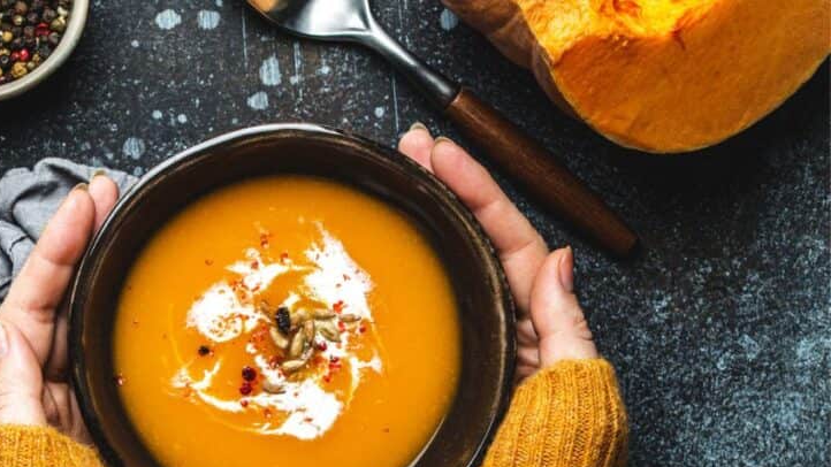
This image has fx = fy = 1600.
**Question:** How wide does the hand have to open to take the wooden spoon handle?
**Answer:** 1.8cm

**Question:** So how long's the wooden spoon handle?
**Answer:** 9.6cm

